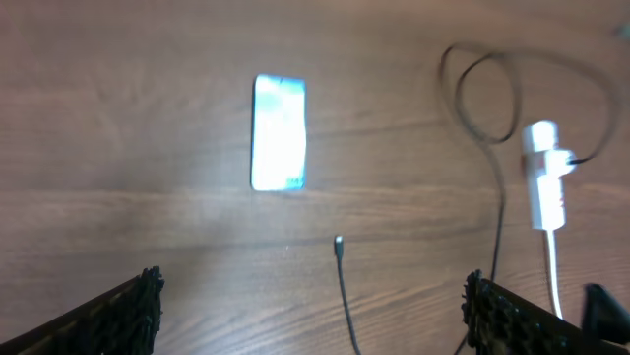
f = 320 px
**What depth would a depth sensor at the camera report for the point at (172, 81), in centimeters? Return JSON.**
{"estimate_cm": 41.8}

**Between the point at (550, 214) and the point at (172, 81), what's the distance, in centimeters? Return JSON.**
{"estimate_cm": 69.5}

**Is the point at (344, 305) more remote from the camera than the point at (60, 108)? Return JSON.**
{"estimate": true}

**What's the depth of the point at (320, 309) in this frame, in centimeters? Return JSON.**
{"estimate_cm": 46.3}

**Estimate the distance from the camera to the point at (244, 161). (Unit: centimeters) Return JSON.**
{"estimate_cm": 44.2}

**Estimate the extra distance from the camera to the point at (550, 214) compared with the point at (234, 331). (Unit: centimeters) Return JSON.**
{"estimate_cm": 18.8}

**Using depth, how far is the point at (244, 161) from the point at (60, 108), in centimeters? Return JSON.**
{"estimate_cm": 22.2}

